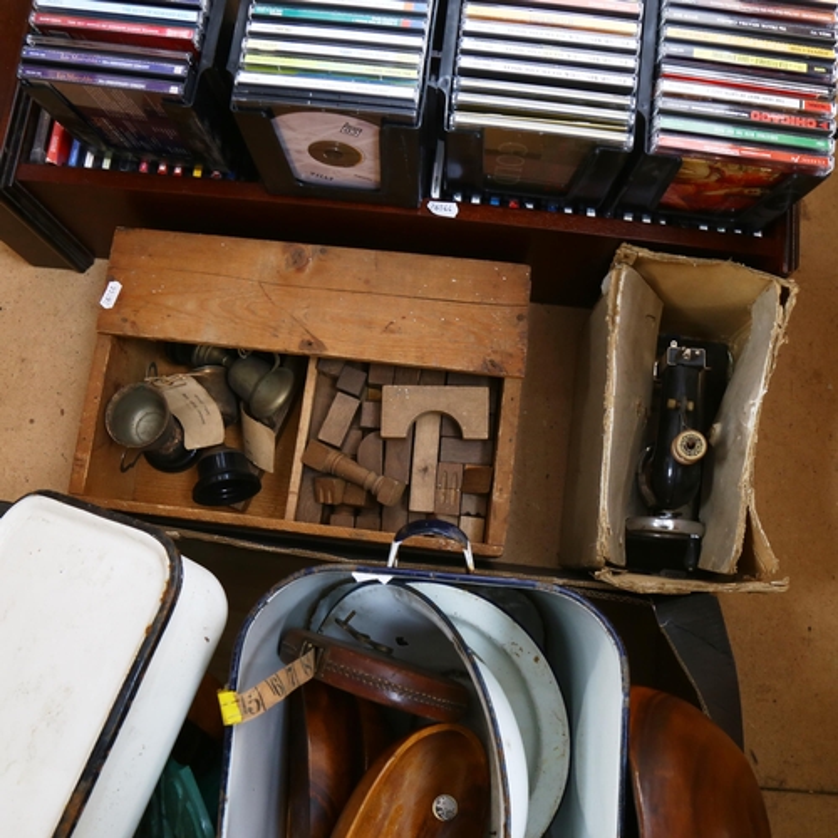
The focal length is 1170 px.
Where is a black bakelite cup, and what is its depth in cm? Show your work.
Location: (225, 478)
Edges: (195, 485), (255, 473)
Span in the image = √((255 - 195)² + (485 - 473)²) = 61 px
Real span ≈ 5.6 cm
Distance from the camera = focal length · real span / span in the image = 1170 · 5.6 / 61 = 107.4 cm
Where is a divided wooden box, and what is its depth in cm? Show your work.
Location: (309, 327)
Edges: (91, 374), (527, 334)
Span in the image = √((527 - 91)² + (374 - 334)²) = 438 px
Real span ≈ 38.3 cm
Distance from the camera = focal length · real span / span in the image = 1170 · 38.3 / 438 = 102.3 cm
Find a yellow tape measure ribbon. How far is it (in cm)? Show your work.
Location: (267, 691)
Edges: (222, 718), (315, 662)
Span in the image = √((315 - 222)² + (718 - 662)²) = 109 px
Real span ≈ 7.4 cm
Distance from the camera = focal length · real span / span in the image = 1170 · 7.4 / 109 = 79.4 cm
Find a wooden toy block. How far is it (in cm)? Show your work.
Location: (434, 403)
Edges: (382, 408), (488, 409)
Span in the image = √((488 - 382)² + (409 - 408)²) = 106 px
Real span ≈ 9.4 cm
Distance from the camera = focal length · real span / span in the image = 1170 · 9.4 / 106 = 103.8 cm
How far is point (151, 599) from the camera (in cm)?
80.0
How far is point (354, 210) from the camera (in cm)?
101.1
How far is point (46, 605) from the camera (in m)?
0.818
